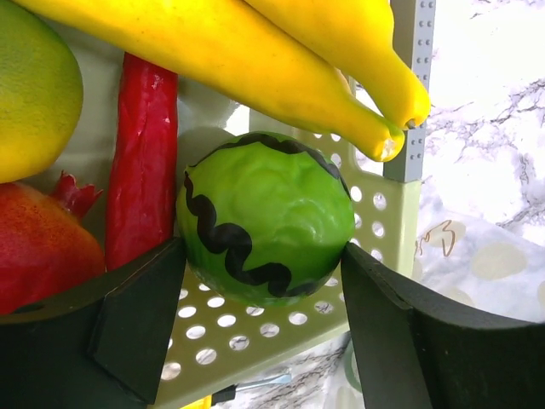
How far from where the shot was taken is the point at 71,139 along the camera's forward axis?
5.84 inches

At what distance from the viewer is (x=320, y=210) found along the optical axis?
0.396ft

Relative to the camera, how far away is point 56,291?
0.358 feet

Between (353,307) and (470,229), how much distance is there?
140mm

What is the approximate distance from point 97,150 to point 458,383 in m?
0.161

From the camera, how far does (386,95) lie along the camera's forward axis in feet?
0.316

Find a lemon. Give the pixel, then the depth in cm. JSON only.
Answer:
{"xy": [34, 95], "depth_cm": 9.8}

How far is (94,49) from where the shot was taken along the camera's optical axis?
0.142m

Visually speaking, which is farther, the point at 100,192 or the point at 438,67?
the point at 438,67

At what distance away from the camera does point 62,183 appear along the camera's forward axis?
14.9cm

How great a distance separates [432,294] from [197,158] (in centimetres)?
13.5

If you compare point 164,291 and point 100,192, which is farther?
point 100,192

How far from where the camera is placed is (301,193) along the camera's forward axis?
119mm

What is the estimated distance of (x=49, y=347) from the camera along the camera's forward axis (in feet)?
0.199

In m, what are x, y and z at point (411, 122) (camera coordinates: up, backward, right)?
(0.025, -0.096, 0.039)

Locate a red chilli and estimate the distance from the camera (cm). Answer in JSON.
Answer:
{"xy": [140, 163], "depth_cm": 14.2}

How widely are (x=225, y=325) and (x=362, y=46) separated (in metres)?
0.118

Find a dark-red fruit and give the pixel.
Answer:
[43,247]

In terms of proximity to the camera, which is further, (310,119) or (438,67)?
(438,67)

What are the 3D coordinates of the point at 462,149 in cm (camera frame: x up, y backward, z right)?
(5.2, -29.2, 16.6)

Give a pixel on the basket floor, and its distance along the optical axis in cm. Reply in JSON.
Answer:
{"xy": [256, 342], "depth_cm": 13.7}
